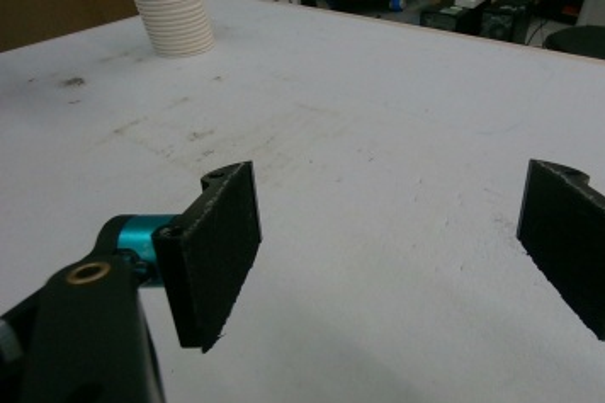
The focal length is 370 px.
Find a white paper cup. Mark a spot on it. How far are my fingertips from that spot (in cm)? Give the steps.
Where the fingertips would meet: at (389, 225), depth ≈ 11.2 cm
White paper cup: at (175, 21), depth ≈ 41.6 cm
Ahead = object depth - fingertip depth = 41.6 - 11.2 = 30.4 cm
Right of the fingertips ≈ -21.8 cm
Down from the fingertips ≈ -21.3 cm
Distance = √(ahead² + right² + down²) = √(30.4² + (-21.8)² + (-21.3)²) = 43.0 cm
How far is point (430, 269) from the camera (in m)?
0.20
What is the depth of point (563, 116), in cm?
31.1
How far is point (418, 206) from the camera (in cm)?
23.4
